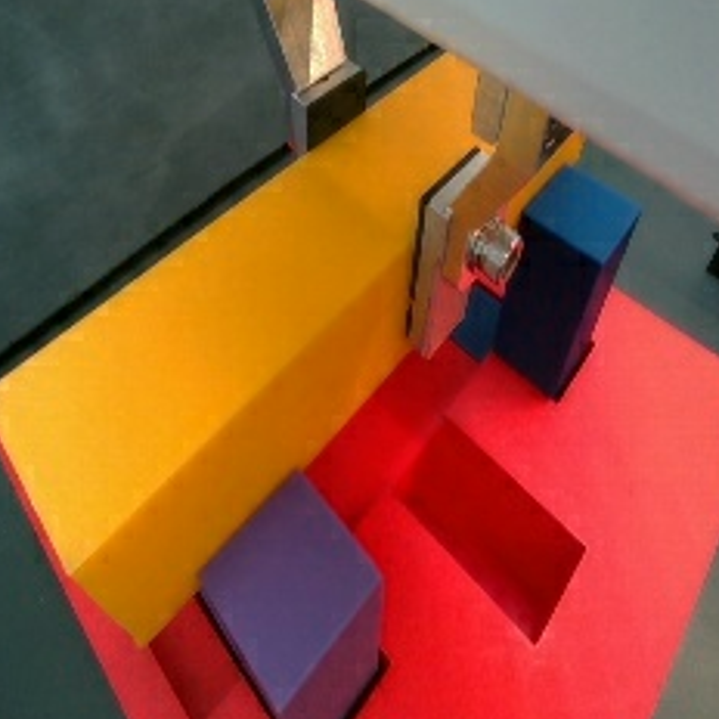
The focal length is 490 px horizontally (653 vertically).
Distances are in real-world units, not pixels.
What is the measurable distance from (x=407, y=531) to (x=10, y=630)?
0.177 meters

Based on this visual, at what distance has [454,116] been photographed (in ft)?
0.461

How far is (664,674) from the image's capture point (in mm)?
148

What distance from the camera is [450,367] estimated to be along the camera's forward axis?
0.218 m

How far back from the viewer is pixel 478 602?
158 millimetres

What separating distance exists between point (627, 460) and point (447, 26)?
16.3 cm

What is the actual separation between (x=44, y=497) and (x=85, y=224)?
0.261 meters

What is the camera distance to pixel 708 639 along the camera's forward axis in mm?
202

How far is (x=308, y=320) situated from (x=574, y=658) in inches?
4.67

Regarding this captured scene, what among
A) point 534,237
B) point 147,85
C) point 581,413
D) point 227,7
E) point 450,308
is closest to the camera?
point 450,308

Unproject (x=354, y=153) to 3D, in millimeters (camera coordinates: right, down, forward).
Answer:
(-1, -41, 131)

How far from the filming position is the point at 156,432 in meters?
0.088

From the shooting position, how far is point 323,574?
0.351 ft

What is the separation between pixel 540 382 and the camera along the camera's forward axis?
0.196 metres

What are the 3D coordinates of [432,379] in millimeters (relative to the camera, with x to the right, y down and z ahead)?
(32, 7, 215)

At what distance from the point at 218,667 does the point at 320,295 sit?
107 millimetres

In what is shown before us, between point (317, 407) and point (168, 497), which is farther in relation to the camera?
point (317, 407)

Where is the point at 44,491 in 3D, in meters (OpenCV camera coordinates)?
(-0.054, 0.017, 0.081)

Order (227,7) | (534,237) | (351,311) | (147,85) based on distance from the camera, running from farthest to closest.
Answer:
(227,7), (147,85), (534,237), (351,311)

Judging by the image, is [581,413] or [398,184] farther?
[581,413]

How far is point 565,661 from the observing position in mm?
150

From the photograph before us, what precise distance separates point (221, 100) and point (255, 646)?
31.8 centimetres

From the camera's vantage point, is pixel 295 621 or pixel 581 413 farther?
pixel 581 413
